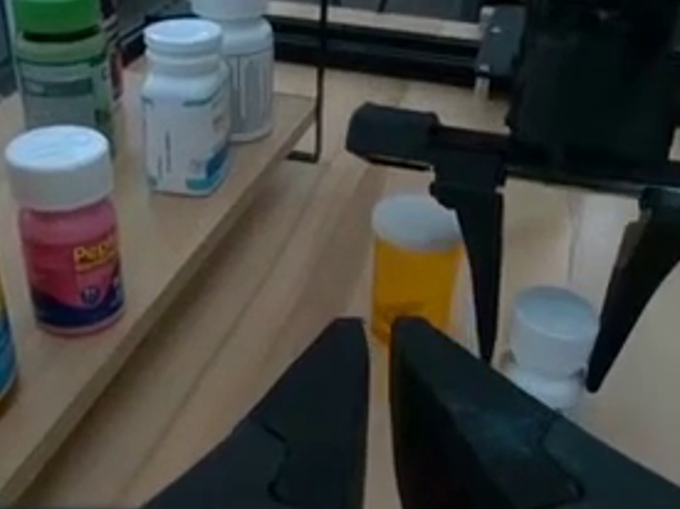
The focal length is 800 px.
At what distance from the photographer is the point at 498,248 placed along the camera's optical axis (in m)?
0.321

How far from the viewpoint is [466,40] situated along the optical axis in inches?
29.18

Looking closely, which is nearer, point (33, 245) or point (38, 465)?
point (38, 465)

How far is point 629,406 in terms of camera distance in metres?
0.376

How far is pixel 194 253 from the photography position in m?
0.385

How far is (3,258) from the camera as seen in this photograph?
0.370m

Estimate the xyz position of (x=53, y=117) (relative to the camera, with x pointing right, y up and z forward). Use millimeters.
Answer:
(-155, 74, 424)

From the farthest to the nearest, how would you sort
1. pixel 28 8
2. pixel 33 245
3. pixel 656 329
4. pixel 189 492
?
pixel 656 329 > pixel 28 8 > pixel 33 245 > pixel 189 492

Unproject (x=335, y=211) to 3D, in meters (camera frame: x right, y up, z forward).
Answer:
(-0.004, 0.028, 0.514)

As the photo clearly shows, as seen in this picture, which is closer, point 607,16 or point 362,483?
point 362,483

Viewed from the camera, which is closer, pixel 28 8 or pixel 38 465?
pixel 38 465

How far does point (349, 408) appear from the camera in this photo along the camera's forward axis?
0.256 feet

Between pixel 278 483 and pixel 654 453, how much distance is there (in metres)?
0.330

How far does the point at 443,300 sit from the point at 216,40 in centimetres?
17.1

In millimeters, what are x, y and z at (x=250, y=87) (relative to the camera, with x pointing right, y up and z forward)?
(-52, 97, 462)

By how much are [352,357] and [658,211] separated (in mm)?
231

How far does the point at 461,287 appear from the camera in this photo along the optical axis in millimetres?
447

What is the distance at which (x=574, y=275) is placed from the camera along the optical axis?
1.523 feet

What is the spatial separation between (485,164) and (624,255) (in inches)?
2.52

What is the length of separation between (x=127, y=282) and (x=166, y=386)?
0.170ft

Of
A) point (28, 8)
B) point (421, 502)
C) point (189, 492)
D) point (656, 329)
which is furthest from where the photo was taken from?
point (656, 329)

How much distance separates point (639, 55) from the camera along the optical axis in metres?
0.260

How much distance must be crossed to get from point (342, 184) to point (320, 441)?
0.476m
